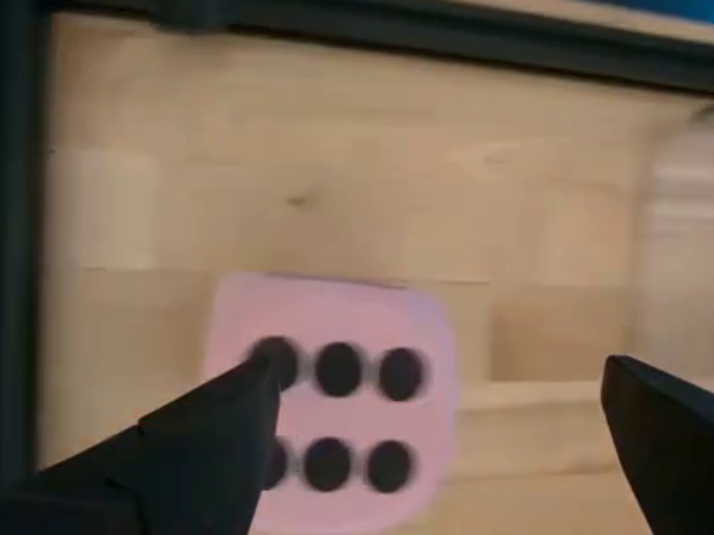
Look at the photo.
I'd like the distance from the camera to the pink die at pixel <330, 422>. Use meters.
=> 0.245 m
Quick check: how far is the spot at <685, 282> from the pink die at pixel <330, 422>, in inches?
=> 7.7 in
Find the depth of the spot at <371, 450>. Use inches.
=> 9.8 in
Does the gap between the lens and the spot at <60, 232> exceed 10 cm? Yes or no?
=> yes
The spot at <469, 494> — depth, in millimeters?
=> 259 mm
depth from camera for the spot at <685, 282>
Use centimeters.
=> 27.8 cm
